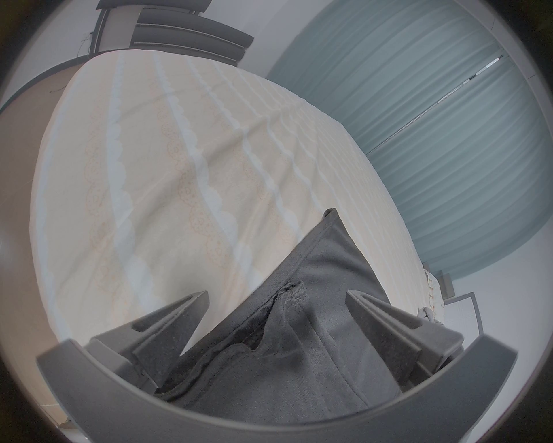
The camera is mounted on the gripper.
point (346, 342) range from camera	13.8 cm.
line length point (177, 114) to point (346, 342)	34.5 cm.
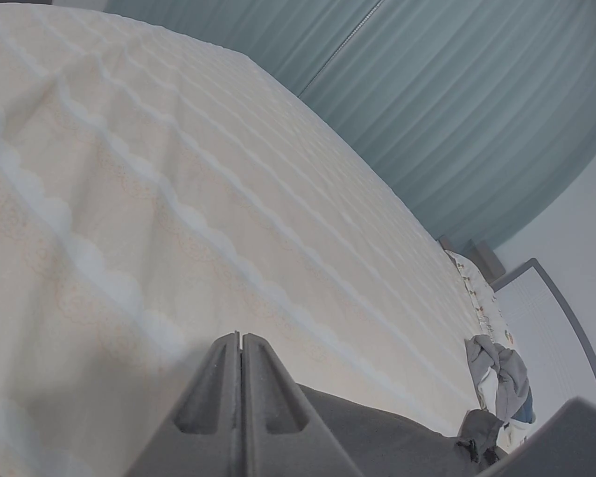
point (381, 394) range from camera	20.8 cm.
line length point (381, 394) to point (90, 370)	23.1 cm.
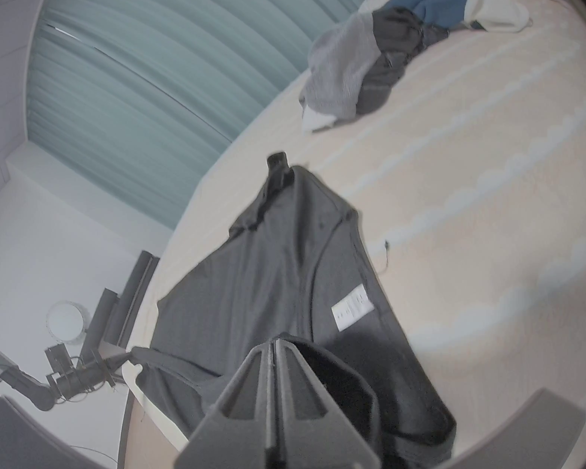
point (120, 250) range from camera	178.5 cm.
line length point (137, 288) to point (272, 69)	248.4 cm.
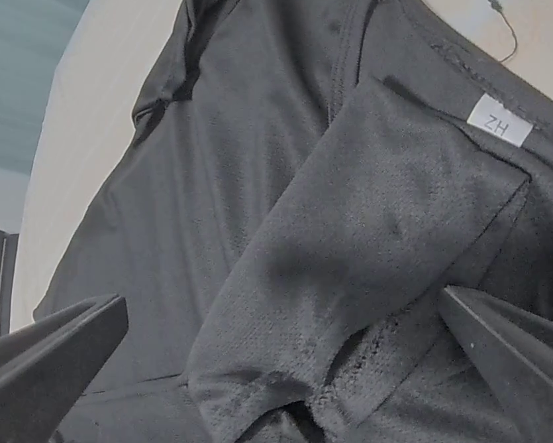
point (177, 30) range from camera	21.4 cm.
line length point (8, 190) to point (219, 83)	257.0 cm.
